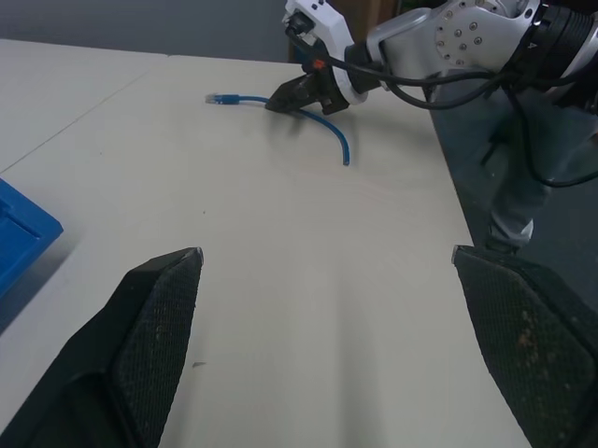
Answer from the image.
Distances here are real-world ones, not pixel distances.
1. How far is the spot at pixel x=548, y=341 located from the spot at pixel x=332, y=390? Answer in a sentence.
The Euclidean distance from the spot at pixel x=548, y=341 to the spot at pixel x=332, y=390 measures 5.3 inches.
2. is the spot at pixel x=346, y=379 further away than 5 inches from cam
Yes
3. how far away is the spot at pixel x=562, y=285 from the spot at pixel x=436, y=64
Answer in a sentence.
Measured point to point, the spot at pixel x=436, y=64 and the spot at pixel x=562, y=285 are 11.3 inches apart.
